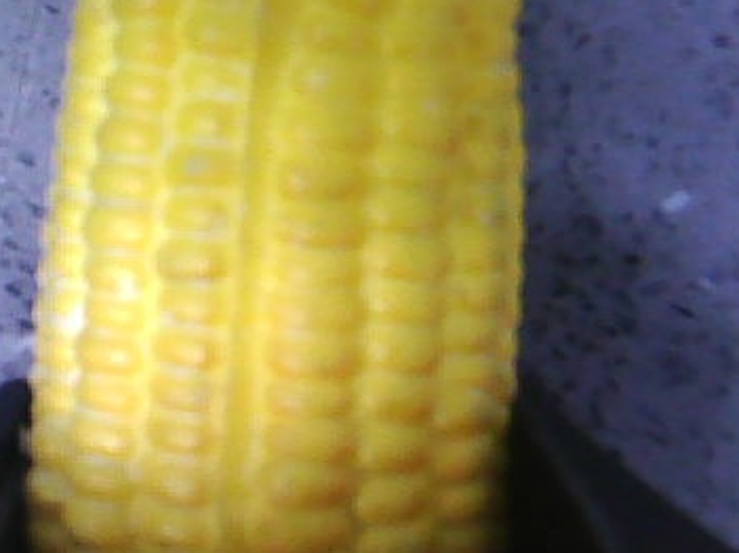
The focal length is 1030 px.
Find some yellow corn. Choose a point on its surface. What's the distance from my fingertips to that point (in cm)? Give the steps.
Where the fingertips would meet: pixel (264, 453), depth: about 11.7 cm
Yellow corn: pixel (274, 373), depth: about 8.7 cm
Forward = object depth - fingertip depth = 8.7 - 11.7 = -3.0 cm
Right of the fingertips: about 0.0 cm
Down from the fingertips: about -1.5 cm
Total distance = sqrt(forward^2 + right^2 + down^2) = sqrt((-3.0)^2 + 0.0^2 + (-1.5)^2) = 3.4 cm
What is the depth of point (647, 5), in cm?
13.8
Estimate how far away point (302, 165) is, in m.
0.09
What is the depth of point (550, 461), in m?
0.09
